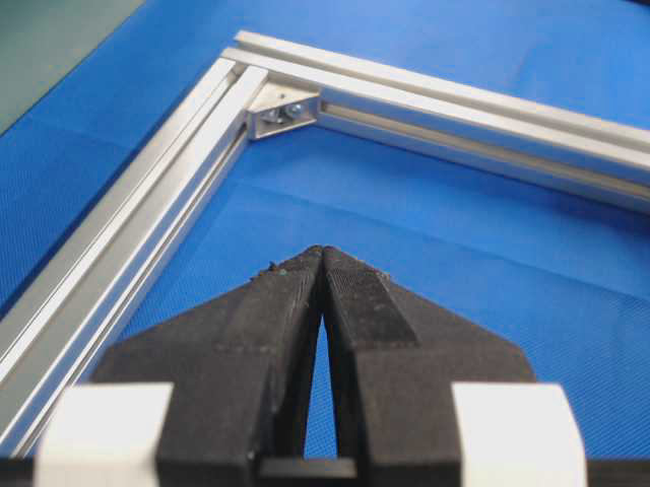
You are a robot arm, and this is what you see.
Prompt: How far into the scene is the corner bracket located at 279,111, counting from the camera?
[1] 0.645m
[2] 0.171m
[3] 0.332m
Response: [3]

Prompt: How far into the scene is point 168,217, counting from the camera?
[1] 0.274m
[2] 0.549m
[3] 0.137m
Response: [1]

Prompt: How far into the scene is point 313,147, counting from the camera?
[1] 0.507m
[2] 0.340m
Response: [2]

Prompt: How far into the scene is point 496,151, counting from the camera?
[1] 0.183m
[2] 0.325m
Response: [2]

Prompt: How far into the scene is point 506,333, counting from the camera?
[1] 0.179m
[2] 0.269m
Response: [2]

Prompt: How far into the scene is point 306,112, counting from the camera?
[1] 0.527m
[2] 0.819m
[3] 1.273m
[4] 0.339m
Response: [4]

